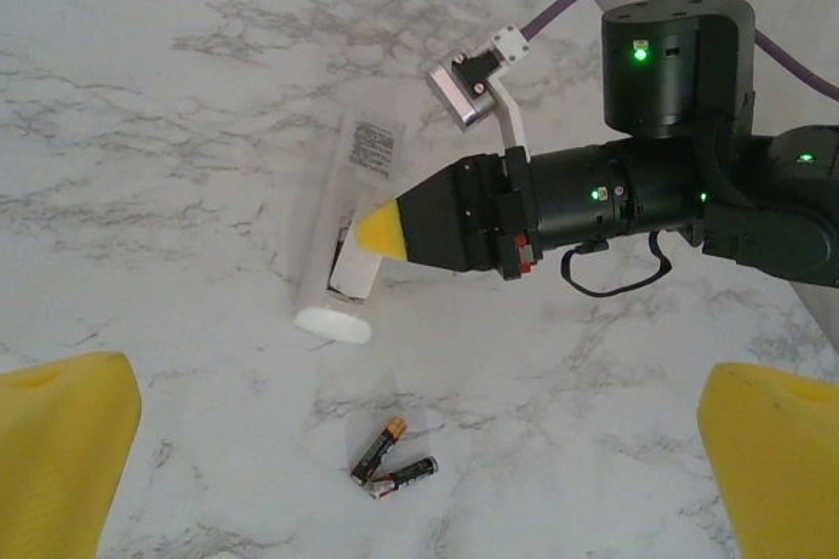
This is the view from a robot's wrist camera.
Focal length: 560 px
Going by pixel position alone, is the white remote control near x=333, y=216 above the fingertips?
yes
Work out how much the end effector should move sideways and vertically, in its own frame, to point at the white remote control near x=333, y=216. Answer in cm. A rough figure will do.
left 6 cm and down 11 cm
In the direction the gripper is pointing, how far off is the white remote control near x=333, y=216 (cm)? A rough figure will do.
25 cm
